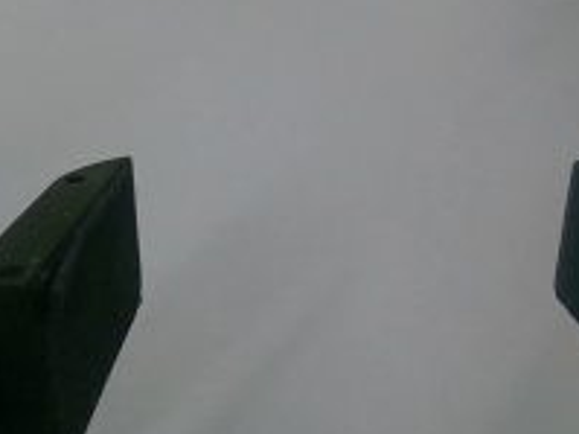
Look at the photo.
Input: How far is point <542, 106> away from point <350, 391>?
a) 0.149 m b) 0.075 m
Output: a
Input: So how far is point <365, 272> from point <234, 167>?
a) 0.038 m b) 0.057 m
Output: b
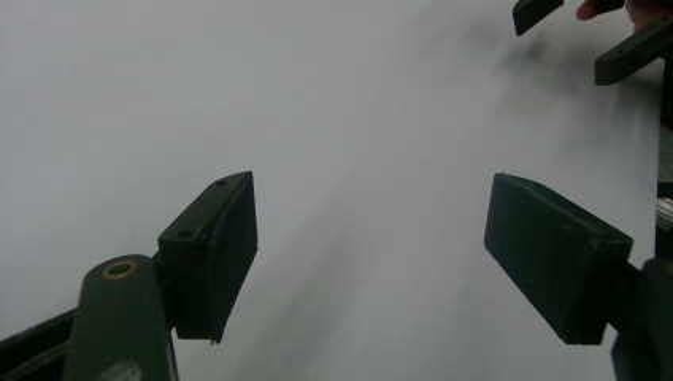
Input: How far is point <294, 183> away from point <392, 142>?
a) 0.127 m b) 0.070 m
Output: b
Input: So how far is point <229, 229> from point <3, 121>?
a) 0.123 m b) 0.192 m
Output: b
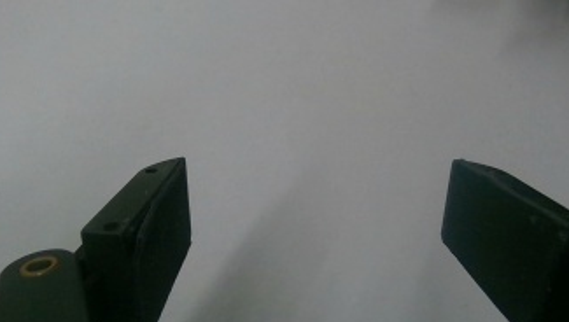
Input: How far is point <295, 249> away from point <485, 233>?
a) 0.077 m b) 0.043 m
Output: a
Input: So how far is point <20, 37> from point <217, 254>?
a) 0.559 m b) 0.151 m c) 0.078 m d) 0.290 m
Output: b
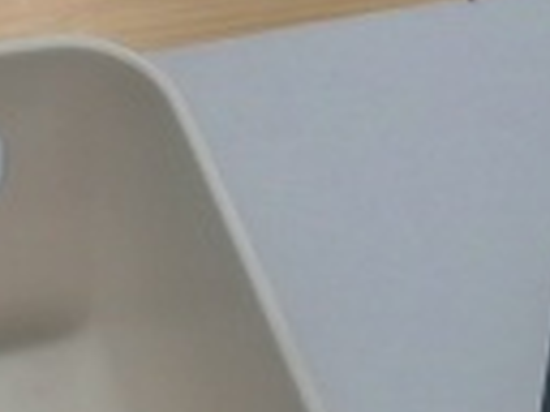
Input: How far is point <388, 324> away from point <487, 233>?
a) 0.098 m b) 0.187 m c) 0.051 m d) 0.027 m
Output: c
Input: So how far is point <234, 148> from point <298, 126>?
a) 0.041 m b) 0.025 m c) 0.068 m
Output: b
